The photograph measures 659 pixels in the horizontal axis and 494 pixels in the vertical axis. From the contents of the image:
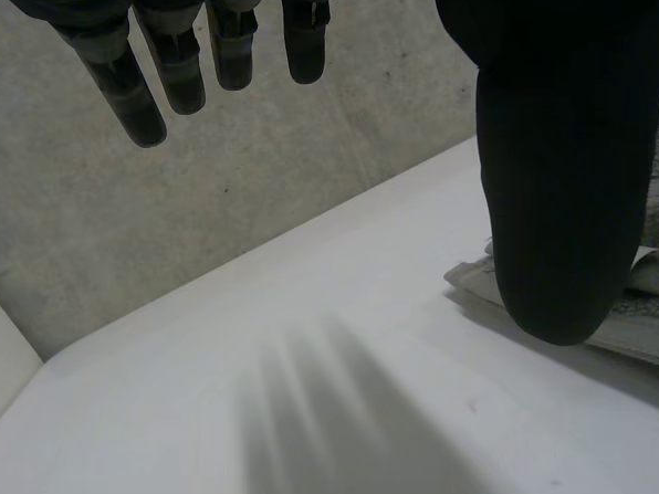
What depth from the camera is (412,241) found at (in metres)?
0.416

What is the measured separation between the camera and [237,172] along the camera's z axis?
25.94 inches

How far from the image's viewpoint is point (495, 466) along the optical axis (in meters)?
0.168

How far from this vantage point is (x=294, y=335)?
34.4 cm

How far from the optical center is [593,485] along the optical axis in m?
0.147

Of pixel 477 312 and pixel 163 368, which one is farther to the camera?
pixel 163 368

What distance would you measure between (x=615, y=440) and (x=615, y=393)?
24 millimetres

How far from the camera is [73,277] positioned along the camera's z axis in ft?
2.068

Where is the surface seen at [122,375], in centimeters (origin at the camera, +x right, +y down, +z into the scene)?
(-21.0, 13.0, 43.3)

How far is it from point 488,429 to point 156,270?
0.580m

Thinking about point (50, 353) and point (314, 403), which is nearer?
point (314, 403)

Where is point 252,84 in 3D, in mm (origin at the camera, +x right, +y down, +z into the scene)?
(-114, -240, 638)

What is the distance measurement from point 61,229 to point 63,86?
7.75 inches

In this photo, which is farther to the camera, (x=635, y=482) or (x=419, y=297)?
(x=419, y=297)

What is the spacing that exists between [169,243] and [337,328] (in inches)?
16.54

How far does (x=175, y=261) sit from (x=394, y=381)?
1.658ft

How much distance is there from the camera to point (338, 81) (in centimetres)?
67.0

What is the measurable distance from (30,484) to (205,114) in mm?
488

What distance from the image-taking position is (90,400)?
41.0cm

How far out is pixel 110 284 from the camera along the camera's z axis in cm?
64.5

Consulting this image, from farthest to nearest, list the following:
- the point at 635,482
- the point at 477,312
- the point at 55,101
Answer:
the point at 55,101 → the point at 477,312 → the point at 635,482

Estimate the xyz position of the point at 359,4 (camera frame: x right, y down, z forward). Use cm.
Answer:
(4.6, -36.7, 65.5)

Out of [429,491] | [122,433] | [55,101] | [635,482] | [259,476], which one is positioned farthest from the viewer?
[55,101]
